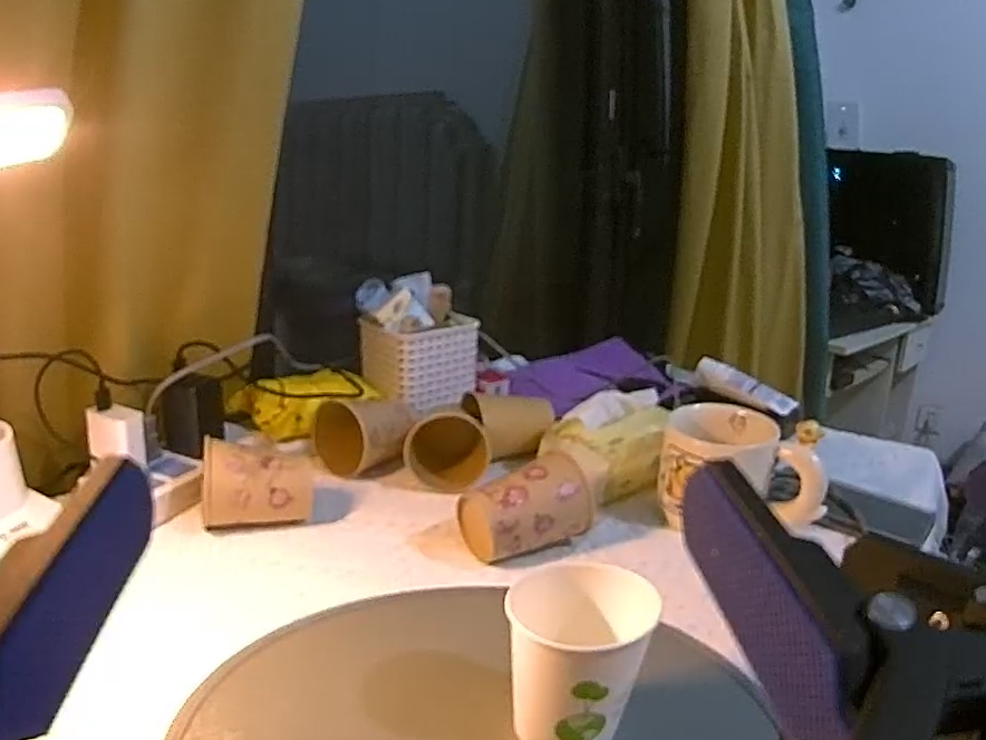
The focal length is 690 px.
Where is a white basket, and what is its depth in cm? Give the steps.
Location: (431, 366)
Opposite edges: (363, 367), (476, 360)
Size in the image = √((476 − 363)² + (367 − 360)²) = 113 px
True size ≈ 11.9 cm
Distance = focal length × true size / size in the image = 690 × 11.9 / 113 = 72.7 cm
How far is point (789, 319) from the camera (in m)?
1.185
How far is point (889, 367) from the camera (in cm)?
143.5
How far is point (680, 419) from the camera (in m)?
0.541
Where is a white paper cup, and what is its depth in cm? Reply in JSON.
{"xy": [580, 618], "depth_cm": 30.9}
